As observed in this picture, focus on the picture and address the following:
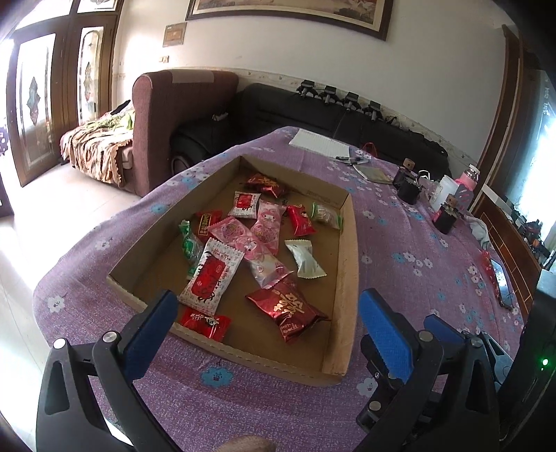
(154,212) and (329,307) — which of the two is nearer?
(329,307)

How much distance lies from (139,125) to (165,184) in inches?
43.67

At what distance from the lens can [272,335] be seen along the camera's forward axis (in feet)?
0.569

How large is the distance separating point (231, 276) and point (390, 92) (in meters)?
1.841

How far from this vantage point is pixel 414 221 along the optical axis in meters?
0.394

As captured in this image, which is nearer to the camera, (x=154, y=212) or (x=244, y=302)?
(x=244, y=302)

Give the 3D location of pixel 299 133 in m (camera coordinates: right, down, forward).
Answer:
(0.108, -0.325, 0.680)

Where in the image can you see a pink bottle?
(467, 184)

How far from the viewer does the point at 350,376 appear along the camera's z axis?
150 millimetres

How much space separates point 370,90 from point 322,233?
5.473ft

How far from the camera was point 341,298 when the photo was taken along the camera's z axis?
20.4cm

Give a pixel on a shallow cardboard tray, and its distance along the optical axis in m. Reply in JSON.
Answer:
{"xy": [349, 264], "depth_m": 0.228}

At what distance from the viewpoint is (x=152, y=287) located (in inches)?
7.12

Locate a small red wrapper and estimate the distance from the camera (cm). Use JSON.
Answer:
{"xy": [205, 323], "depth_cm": 15.5}

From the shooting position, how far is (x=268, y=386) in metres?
0.138

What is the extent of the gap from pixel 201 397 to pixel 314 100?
5.661ft

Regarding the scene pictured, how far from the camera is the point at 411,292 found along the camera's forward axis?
24.4 centimetres

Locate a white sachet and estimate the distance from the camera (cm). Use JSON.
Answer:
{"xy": [306, 259], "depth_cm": 22.7}

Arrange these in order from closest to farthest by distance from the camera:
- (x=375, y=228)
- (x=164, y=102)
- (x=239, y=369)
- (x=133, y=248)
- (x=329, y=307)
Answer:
(x=239, y=369) < (x=133, y=248) < (x=329, y=307) < (x=375, y=228) < (x=164, y=102)

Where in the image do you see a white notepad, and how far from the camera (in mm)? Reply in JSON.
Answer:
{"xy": [320, 143], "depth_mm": 644}

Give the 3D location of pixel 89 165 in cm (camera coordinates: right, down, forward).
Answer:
(-156.6, -55.6, 134.8)

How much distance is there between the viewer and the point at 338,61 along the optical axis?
49.46 inches

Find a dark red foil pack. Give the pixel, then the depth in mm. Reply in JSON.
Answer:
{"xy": [288, 308], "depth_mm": 174}
